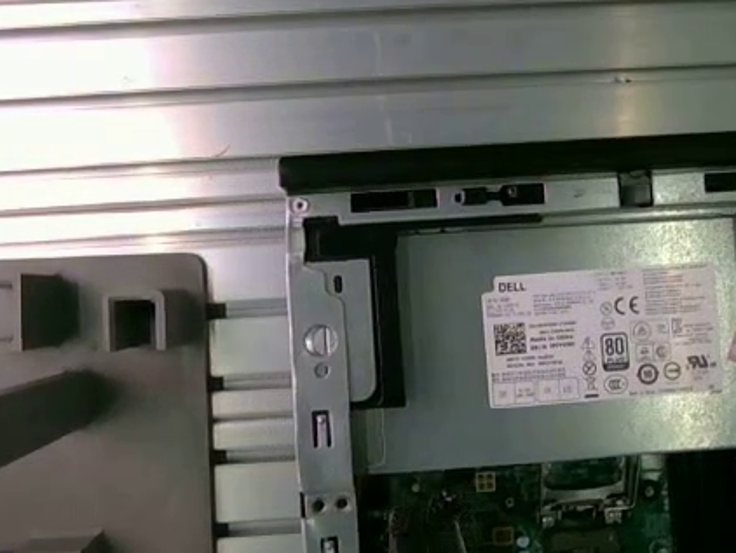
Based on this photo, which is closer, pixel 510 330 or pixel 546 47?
pixel 510 330

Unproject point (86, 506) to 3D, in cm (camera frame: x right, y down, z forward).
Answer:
(-15.2, 12.4, 37.6)

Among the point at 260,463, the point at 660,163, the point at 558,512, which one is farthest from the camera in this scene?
the point at 260,463

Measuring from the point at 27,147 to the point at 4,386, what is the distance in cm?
13.2

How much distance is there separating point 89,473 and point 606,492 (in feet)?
0.903

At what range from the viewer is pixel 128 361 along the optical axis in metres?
0.377

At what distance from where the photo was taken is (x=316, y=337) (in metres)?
0.211

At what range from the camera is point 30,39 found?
0.386 m

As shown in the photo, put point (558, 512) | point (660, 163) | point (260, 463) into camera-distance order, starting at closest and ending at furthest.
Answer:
point (660, 163) < point (558, 512) < point (260, 463)

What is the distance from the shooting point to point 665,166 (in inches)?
8.46

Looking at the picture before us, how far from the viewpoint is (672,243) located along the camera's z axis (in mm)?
224

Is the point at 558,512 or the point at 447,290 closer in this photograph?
the point at 447,290

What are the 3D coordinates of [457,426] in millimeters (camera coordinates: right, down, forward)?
(29, 48, 224)

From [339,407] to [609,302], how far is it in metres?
0.094

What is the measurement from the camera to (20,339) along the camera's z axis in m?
0.337

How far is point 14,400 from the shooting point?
0.297m

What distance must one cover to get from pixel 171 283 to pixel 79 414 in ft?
0.272

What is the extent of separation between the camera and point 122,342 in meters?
0.349

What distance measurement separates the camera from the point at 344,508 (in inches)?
8.27

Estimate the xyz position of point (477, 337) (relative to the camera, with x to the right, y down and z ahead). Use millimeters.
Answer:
(35, 20, 224)

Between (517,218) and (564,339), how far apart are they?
0.042 meters

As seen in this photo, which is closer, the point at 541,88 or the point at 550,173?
the point at 550,173
